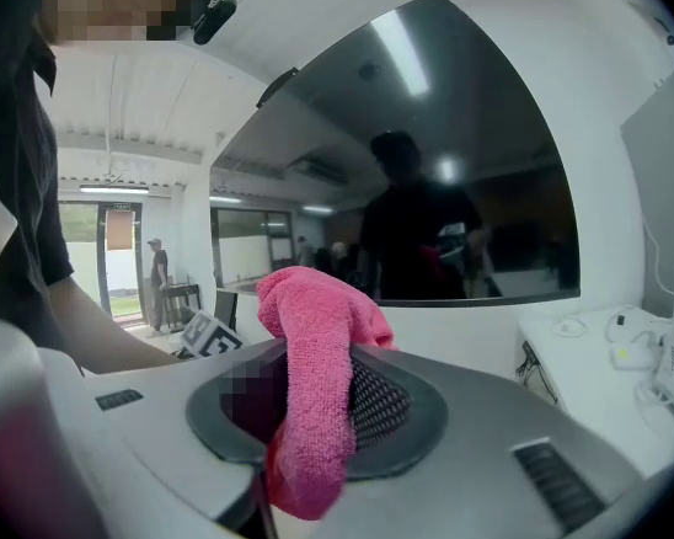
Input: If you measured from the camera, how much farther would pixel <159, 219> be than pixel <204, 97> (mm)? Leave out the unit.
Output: 1278
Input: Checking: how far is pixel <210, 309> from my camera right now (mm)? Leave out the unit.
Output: 2164
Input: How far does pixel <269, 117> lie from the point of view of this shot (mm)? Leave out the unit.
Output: 497
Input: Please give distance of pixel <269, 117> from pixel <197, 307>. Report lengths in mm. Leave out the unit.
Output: 2909
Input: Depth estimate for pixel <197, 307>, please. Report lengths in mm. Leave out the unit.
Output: 2395
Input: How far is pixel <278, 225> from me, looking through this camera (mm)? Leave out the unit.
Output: 514
